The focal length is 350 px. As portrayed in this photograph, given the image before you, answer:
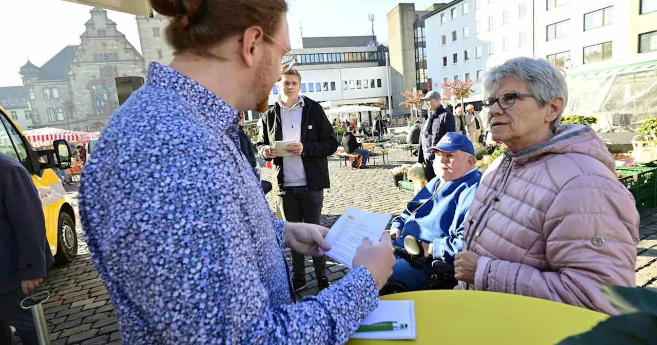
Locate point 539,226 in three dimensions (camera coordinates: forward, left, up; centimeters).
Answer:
(171, -102, -26)

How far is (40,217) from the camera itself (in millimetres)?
2764

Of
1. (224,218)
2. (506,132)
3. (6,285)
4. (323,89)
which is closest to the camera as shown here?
(224,218)

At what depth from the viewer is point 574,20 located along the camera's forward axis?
31984 millimetres

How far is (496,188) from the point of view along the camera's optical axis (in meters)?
2.08

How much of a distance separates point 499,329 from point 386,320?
379mm

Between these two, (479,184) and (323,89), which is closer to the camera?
(479,184)

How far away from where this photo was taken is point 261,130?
438cm

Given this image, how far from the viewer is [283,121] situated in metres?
4.09

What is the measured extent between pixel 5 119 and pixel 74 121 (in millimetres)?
84591

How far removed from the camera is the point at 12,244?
268 cm

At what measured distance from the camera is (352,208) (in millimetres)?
1703

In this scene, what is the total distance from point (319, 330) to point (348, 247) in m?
0.58

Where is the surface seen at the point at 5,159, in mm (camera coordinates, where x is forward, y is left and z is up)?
(2707, 2491, 97)

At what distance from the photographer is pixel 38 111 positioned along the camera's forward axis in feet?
258

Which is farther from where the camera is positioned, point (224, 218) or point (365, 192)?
point (365, 192)

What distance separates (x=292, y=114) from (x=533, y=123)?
2.66m

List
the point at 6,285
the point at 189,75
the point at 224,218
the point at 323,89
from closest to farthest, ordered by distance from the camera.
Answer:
1. the point at 224,218
2. the point at 189,75
3. the point at 6,285
4. the point at 323,89

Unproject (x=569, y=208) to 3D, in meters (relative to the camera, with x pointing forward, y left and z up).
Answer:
(1.58, -1.08, -0.16)

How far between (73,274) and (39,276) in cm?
365

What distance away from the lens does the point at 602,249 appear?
4.90ft

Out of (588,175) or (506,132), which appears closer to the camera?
(588,175)

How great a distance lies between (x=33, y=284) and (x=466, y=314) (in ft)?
10.4
